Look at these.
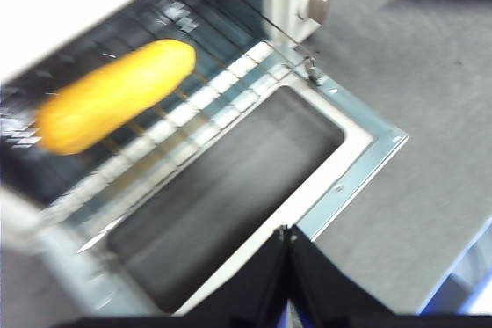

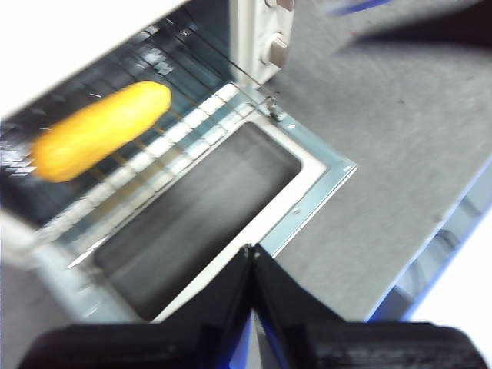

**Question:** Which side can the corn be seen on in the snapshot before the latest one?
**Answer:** left

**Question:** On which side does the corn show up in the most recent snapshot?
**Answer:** left

